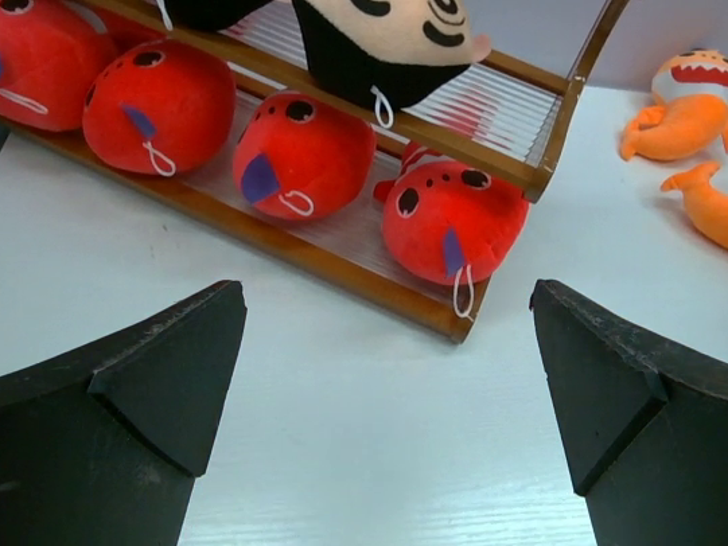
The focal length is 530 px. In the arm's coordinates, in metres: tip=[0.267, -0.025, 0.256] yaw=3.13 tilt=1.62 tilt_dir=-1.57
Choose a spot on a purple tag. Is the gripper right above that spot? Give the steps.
Purple tag: pixel (454, 256)
Where the gripper would land: (321, 515)
Gap right in the picture ≈ 0.069 m
Gap up in the picture ≈ 0.147 m
Picture right, in the arm's axes = (cos(yaw), sin(yaw)) = (cos(3.13), sin(3.13)) = (-1.000, 0.012)
Picture up, in the arm's axes = (-sin(yaw), cos(yaw)) = (-0.012, -1.000)
Move = gap right × picture right + gap up × picture up = 0.069 × (-1.000, 0.012) + 0.147 × (-0.012, -1.000) = (-0.071, -0.146) m
Goal = tip + move = (0.267, -0.025) + (-0.071, -0.146) = (0.196, -0.171) m
Length of the move = √((-0.071)² + (-0.146)²) = 0.162 m
Lined up (within 0.02 m)? 0.162 ≥ 0.02, so no
